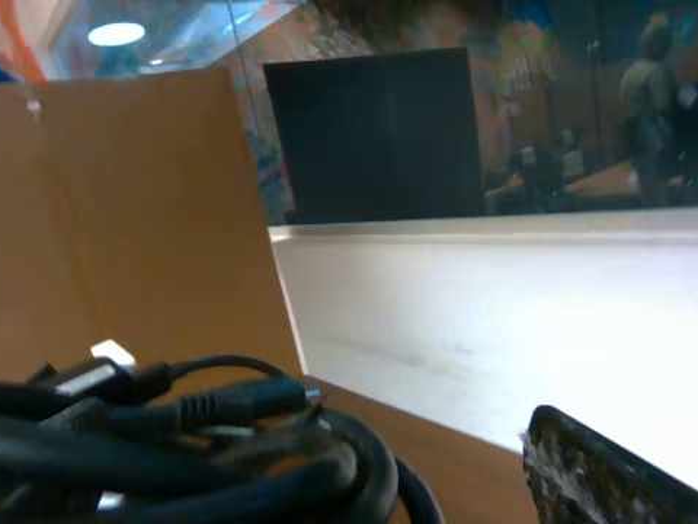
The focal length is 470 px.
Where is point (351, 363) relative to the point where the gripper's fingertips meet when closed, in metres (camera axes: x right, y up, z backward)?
(0.009, -0.195, -0.983)

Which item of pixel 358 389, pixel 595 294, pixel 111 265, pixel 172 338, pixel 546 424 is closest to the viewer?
pixel 546 424

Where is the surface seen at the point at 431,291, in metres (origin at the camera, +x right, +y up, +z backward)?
(0.142, -0.052, -0.837)

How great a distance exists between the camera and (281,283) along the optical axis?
1183 mm

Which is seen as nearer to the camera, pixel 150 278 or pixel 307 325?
pixel 150 278

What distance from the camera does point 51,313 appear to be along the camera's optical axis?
826 millimetres

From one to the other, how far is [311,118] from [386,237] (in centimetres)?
41.1

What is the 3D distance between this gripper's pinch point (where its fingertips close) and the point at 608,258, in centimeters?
60.5

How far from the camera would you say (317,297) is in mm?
1100

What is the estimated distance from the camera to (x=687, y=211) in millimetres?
551

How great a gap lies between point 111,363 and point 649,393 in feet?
2.130

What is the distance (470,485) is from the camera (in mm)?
750

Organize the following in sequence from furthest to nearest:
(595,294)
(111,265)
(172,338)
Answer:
(172,338) → (111,265) → (595,294)

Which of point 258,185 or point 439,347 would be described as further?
point 258,185

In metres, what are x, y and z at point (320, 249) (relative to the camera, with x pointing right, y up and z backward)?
(-0.064, 0.027, -1.037)

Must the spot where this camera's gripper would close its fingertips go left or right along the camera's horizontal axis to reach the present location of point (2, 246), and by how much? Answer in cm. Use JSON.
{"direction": "left", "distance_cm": 58.8}

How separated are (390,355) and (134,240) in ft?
1.855

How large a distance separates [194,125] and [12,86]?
33.4 centimetres

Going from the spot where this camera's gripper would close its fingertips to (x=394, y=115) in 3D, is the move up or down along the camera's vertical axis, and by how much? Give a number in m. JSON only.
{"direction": "up", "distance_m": 0.324}

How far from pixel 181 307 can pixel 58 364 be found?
0.252 m

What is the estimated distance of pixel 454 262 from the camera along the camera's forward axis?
78.0 centimetres

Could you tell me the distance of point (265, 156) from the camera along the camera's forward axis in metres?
1.195

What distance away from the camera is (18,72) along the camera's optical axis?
2.067 m

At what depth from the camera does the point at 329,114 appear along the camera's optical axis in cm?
107.5

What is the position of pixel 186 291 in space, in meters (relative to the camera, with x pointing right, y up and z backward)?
(-0.352, -0.065, -1.005)

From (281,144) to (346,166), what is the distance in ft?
0.805

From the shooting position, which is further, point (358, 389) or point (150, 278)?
point (358, 389)
